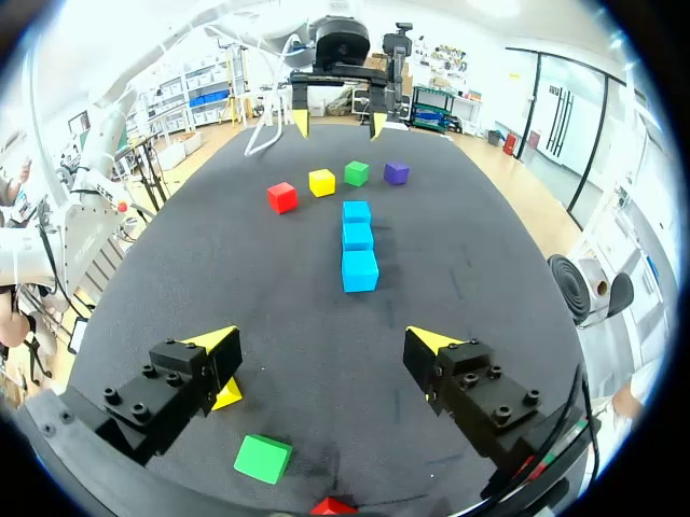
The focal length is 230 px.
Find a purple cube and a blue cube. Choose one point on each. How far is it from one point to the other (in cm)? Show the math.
Purple cube: at (396, 172), depth ≈ 35.6 cm
Blue cube: at (360, 269), depth ≈ 20.7 cm
Offset in the image plane ≈ 17.0 cm
Depth offset = 35.6 - 20.7 = 14.9 cm
Total distance = sqrt(offset in the image plane^2 + depth offset^2) = sqrt(17.0^2 + 14.9^2) = 22.6 cm
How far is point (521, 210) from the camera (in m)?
1.721
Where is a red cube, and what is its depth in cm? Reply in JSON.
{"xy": [281, 194], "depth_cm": 29.4}
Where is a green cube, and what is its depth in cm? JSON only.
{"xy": [356, 169], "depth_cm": 34.8}
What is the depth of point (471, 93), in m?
3.089
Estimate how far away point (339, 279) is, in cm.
23.6
